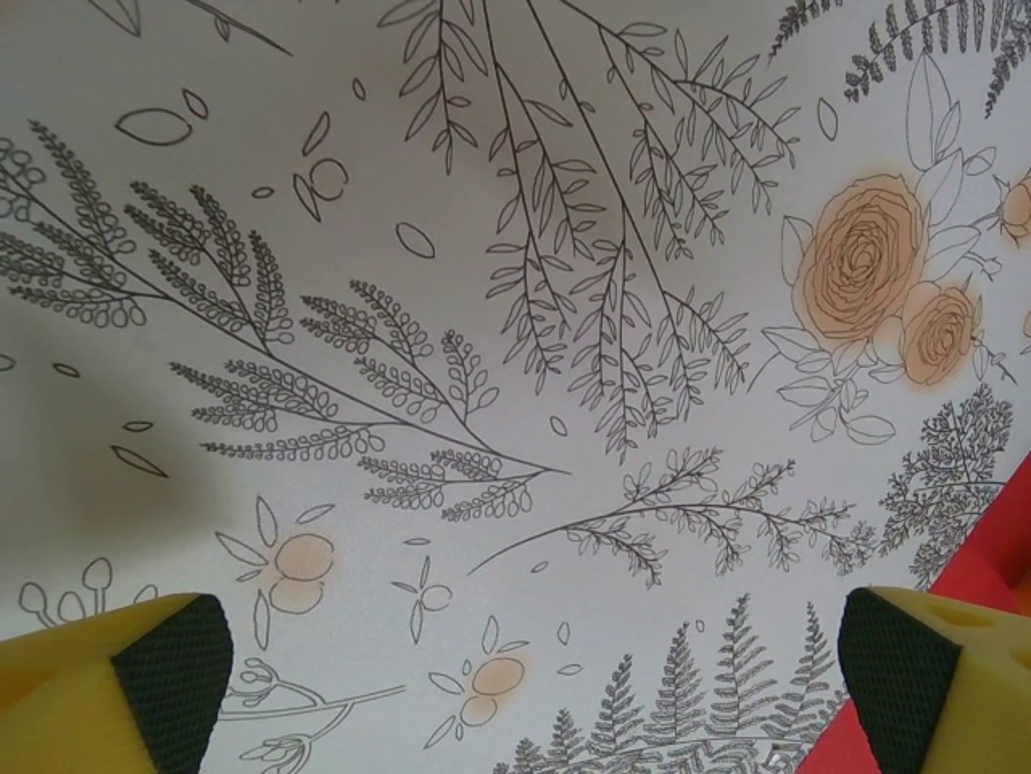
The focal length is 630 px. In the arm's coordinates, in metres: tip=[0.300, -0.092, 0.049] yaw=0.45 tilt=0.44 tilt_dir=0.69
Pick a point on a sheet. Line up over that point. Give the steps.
Sheet: at (645, 560)
Where the gripper would land: (454, 504)
Error right in the picture: about 0.046 m
Error up in the picture: about -0.028 m
Picture right, in the arm's axes = (cos(yaw), sin(yaw)) = (cos(0.45), sin(0.45)) = (0.900, 0.435)
Picture up, in the arm's axes = (-sin(yaw), cos(yaw)) = (-0.435, 0.900)
Move = error right * picture right + error up * picture up = 0.046 * (0.900, 0.435) + (-0.028) * (-0.435, 0.900) = (0.054, -0.005) m
Target = tip + move = (0.300, -0.092) + (0.054, -0.005) = (0.354, -0.097) m
Distance to move = sqrt(0.054^2 + (-0.005)^2) = 0.054 m
Lined up before the move (within 0.02 m)? 0.054 >= 0.02, so no
